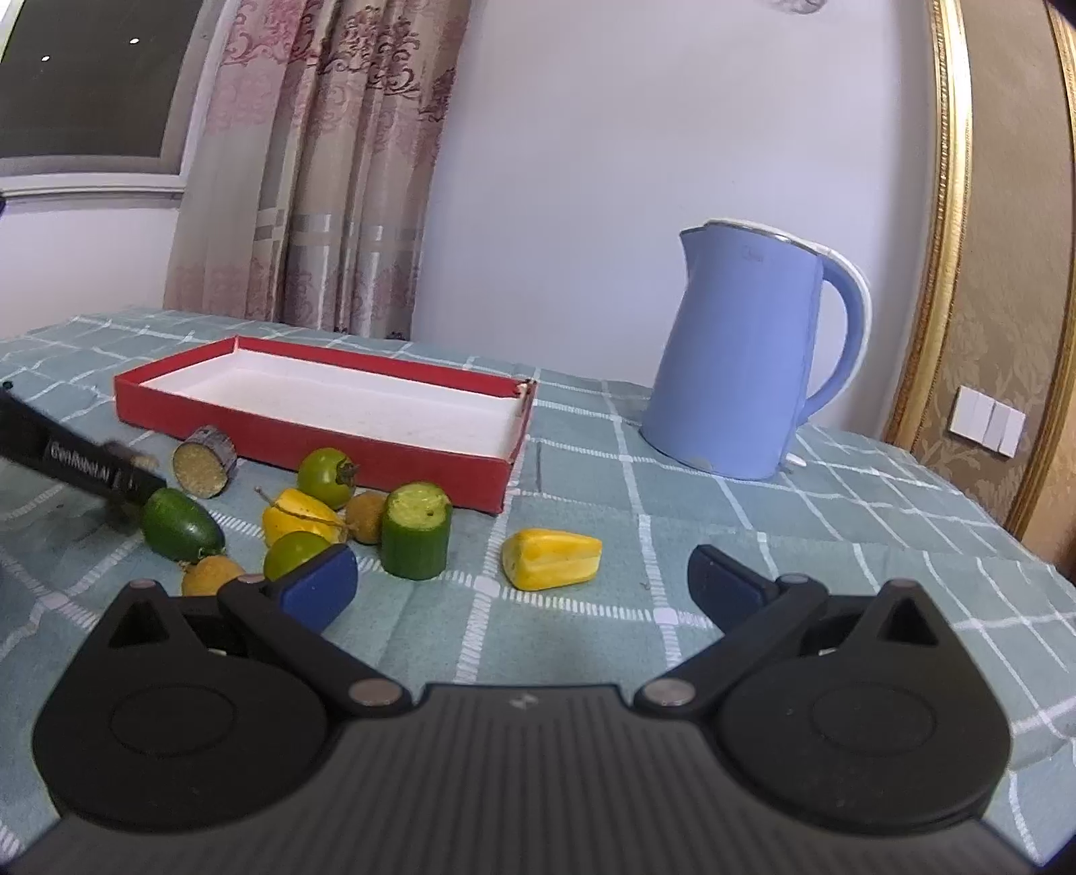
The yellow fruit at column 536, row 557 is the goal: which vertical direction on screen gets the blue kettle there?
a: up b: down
b
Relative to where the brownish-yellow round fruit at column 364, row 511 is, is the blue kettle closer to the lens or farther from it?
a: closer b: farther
b
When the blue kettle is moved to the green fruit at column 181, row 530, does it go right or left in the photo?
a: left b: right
a
